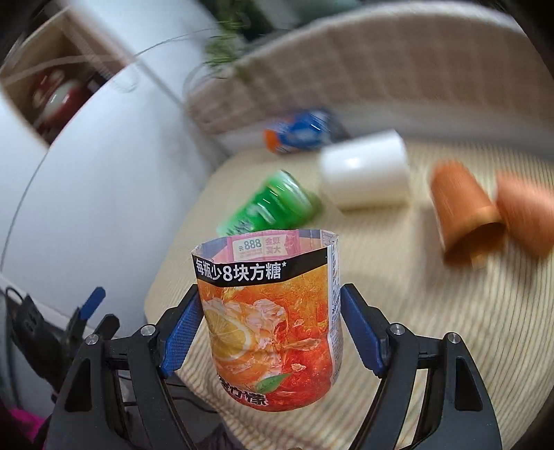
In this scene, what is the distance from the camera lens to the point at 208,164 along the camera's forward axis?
56.6cm

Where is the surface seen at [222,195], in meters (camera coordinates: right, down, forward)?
(-0.108, -0.072, 0.437)

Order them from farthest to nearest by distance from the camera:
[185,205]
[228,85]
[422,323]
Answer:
1. [185,205]
2. [228,85]
3. [422,323]

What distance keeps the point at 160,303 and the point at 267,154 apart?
0.377 meters

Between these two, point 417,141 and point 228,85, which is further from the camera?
point 228,85

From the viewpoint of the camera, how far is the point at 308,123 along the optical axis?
309mm

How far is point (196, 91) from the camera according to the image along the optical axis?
1.331 ft

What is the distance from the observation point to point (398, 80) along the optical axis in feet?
0.639

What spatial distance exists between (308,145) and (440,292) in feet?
0.972

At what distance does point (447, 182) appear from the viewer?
137 mm

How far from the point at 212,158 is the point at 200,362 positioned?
0.516m

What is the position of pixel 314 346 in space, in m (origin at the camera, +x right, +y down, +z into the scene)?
(0.018, 0.051, 0.083)

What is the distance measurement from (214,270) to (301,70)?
0.324m

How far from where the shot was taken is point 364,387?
138 mm

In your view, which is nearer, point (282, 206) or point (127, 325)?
point (282, 206)

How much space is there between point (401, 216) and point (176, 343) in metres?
0.236

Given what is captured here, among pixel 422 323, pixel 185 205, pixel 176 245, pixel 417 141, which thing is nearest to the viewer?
pixel 422 323

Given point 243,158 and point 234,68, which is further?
point 243,158

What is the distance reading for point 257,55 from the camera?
263 mm

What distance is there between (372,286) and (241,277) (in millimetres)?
160

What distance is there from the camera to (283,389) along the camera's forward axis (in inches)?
3.00

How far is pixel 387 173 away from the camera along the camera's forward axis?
18.2 cm

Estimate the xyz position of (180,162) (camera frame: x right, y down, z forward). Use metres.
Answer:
(-0.245, -0.177, 0.506)
